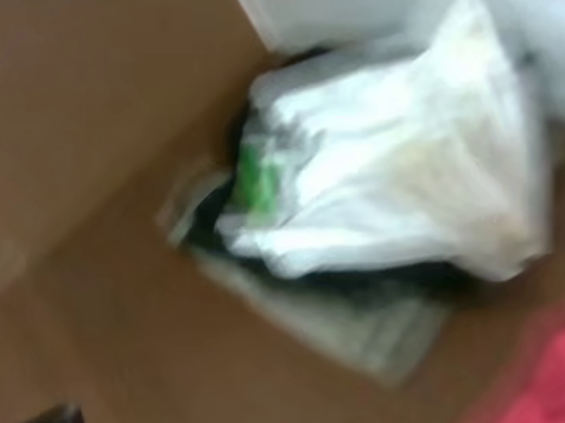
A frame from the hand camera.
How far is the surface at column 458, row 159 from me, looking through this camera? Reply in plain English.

The camera is separated from the surface at column 458, row 159 by 34.5 centimetres.

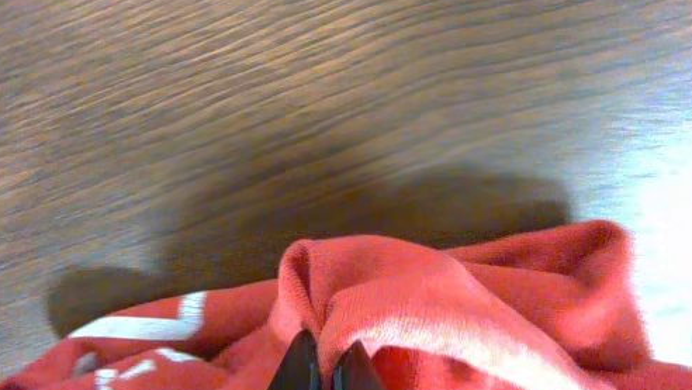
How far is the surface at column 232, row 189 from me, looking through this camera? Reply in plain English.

The camera is separated from the surface at column 232, row 189 by 15.5 centimetres.

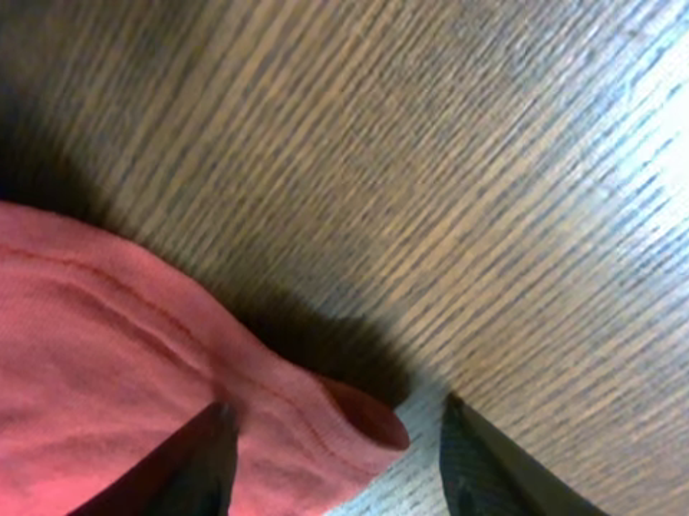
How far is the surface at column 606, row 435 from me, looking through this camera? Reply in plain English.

The camera is separated from the surface at column 606, row 435 by 9.3 centimetres.

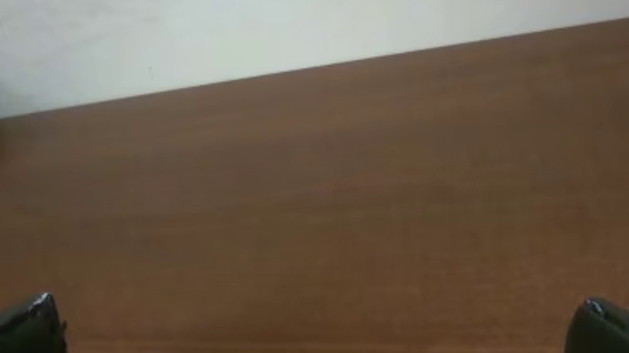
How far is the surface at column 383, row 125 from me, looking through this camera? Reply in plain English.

The camera is separated from the surface at column 383, row 125 by 48.8 centimetres.

